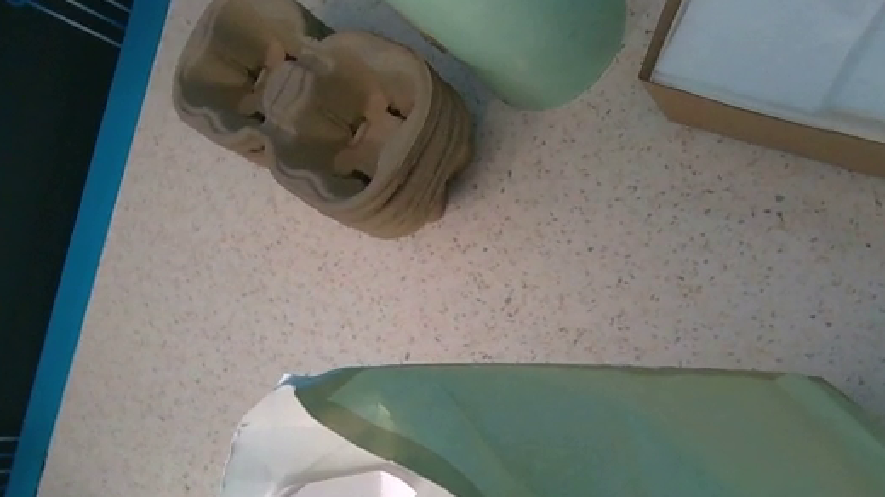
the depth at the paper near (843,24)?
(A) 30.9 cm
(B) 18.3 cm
A
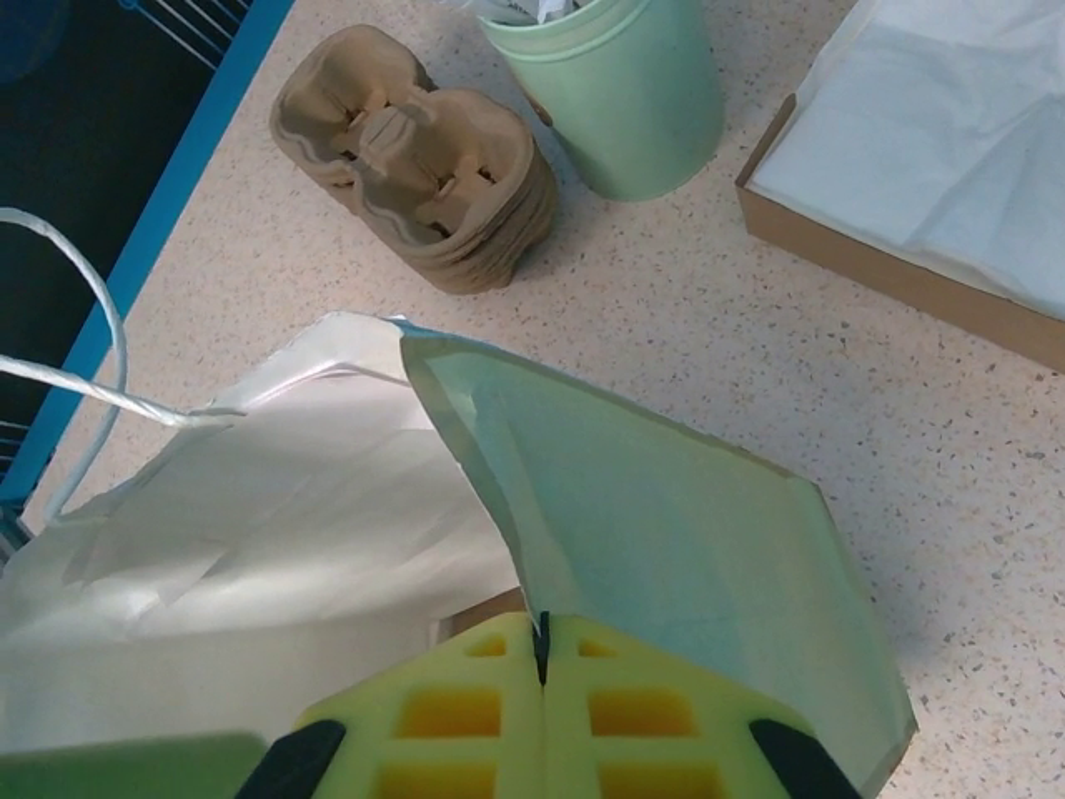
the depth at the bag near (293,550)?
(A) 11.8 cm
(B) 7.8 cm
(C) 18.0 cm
C
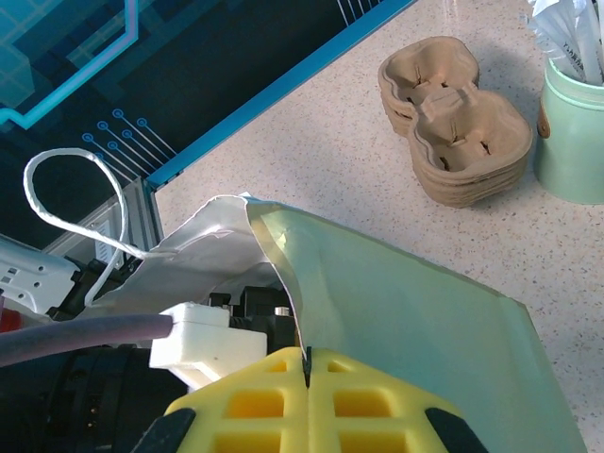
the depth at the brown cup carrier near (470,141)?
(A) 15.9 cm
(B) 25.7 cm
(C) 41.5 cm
C
